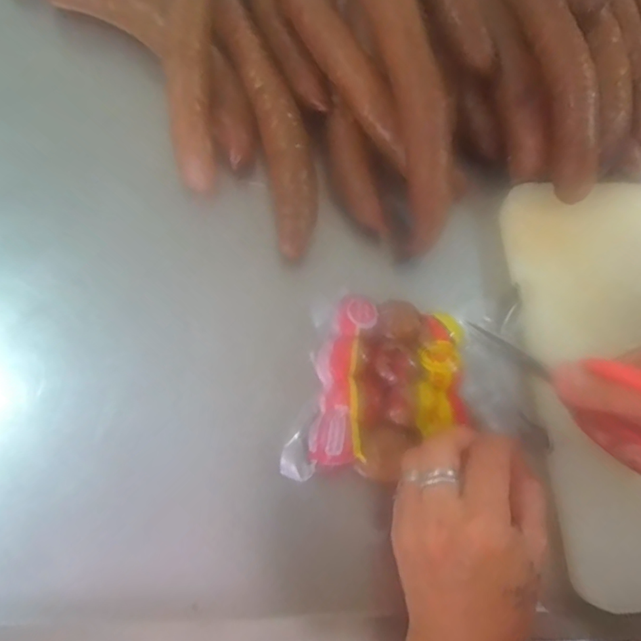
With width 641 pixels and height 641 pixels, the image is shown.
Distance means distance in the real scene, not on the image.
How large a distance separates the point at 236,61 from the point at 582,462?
38.5cm

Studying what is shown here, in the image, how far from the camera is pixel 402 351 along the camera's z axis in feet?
1.076

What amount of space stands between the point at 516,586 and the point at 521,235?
239mm

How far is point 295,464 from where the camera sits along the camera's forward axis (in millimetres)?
316

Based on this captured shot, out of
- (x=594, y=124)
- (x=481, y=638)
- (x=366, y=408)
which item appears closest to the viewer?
(x=481, y=638)

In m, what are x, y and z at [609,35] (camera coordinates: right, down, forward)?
(0.224, -0.221, 0.395)

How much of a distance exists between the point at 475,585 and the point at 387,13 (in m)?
0.366

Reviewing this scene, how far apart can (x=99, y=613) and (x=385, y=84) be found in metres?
0.388

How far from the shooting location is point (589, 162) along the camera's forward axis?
1.204 ft

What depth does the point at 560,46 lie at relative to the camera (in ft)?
1.211

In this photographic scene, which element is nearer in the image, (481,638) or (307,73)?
(481,638)

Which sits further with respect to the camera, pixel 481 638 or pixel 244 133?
pixel 244 133

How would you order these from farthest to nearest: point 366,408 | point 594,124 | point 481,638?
point 594,124
point 366,408
point 481,638

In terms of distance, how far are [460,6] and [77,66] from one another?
32.0 centimetres

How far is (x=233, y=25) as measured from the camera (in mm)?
414

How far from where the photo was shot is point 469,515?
9.63 inches

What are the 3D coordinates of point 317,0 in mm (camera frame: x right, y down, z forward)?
(-2, -240, 383)

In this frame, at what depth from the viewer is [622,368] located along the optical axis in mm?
254

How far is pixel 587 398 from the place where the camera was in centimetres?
26.4

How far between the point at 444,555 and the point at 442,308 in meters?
0.178

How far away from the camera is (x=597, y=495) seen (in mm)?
312

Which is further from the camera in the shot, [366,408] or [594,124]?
[594,124]

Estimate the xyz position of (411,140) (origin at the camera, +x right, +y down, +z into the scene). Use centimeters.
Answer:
(6.4, -12.8, 36.2)
